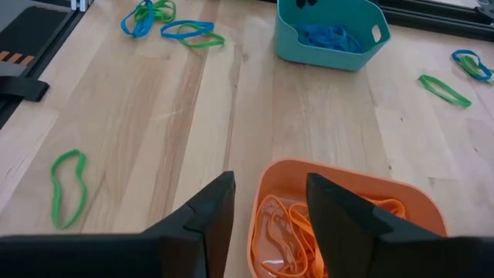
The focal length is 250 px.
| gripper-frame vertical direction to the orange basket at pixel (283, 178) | down |
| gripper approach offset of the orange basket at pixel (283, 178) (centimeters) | 10.2 |
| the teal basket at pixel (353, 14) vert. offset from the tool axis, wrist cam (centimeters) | up: 10.4 |
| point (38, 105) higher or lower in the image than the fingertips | higher |
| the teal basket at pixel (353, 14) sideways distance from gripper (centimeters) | right: 15.2 |
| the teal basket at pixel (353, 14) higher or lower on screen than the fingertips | higher |
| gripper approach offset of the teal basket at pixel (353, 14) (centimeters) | 33.1 |
